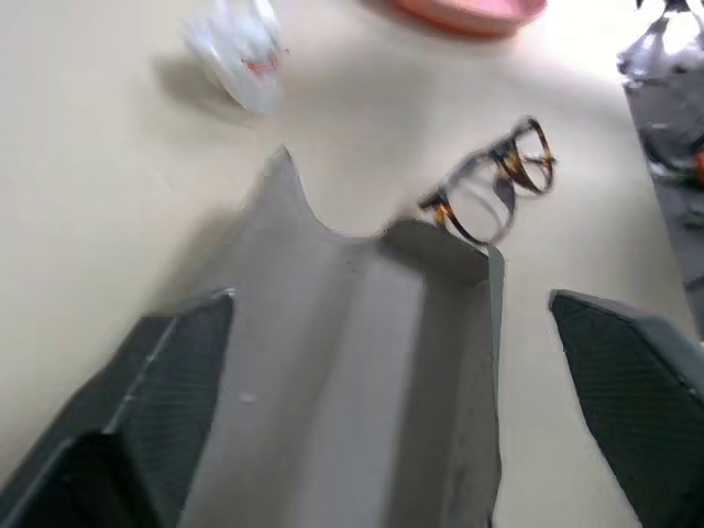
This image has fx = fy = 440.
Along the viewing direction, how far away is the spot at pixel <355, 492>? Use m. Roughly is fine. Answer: 0.15
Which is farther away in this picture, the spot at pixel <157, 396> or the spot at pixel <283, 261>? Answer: spot at pixel <283, 261>
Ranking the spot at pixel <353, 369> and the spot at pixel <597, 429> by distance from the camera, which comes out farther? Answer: spot at pixel <353, 369>
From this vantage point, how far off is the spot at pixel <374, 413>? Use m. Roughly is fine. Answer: 0.16
